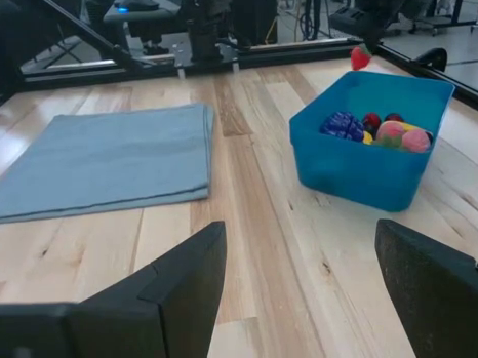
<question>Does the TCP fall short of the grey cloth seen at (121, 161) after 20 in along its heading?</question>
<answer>No.</answer>
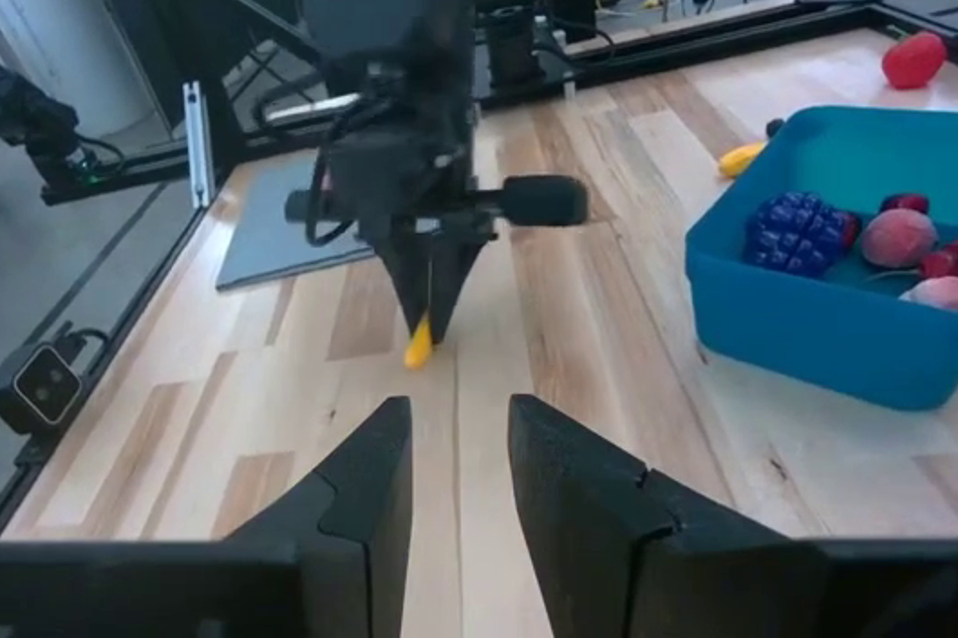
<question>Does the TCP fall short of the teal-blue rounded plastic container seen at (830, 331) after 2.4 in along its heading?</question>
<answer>Yes.</answer>
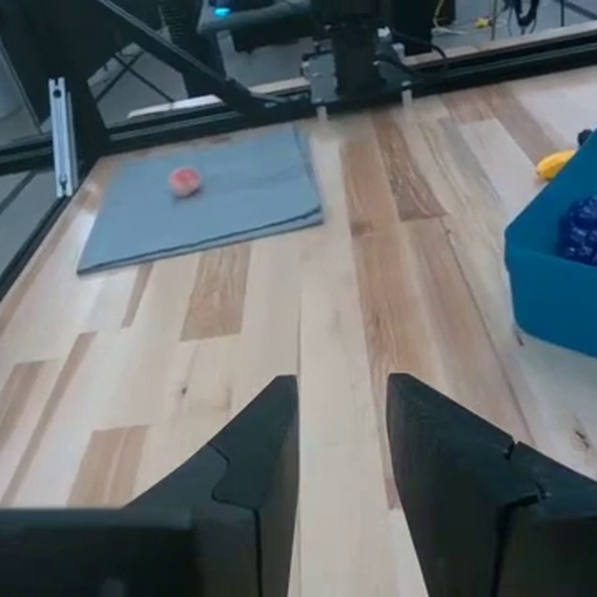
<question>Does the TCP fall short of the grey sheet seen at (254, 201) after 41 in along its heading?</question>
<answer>No.</answer>
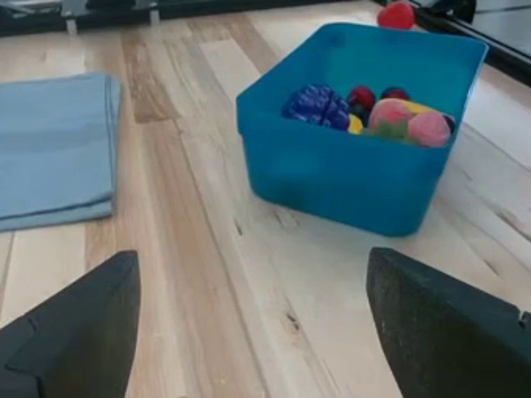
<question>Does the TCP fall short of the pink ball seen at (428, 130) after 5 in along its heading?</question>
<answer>Yes.</answer>
